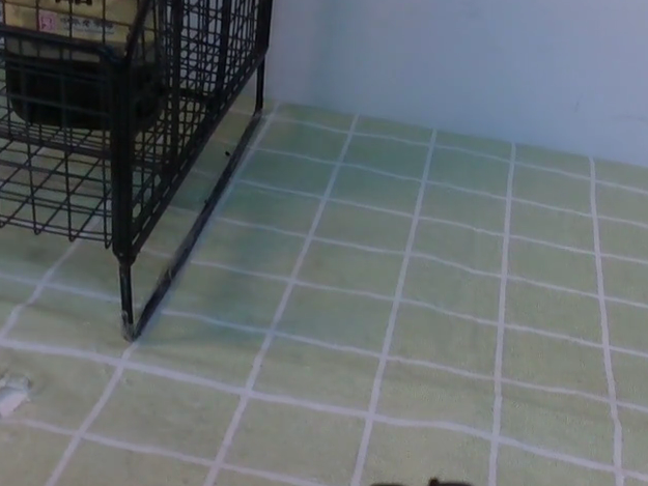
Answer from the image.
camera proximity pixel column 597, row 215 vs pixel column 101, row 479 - pixel column 101, row 479
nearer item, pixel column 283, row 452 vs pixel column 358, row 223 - pixel column 283, row 452
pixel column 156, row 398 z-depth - 0.362 metres
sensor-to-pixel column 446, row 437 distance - 0.361 metres
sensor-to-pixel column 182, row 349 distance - 0.388 metres
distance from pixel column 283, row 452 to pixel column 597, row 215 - 0.269 metres
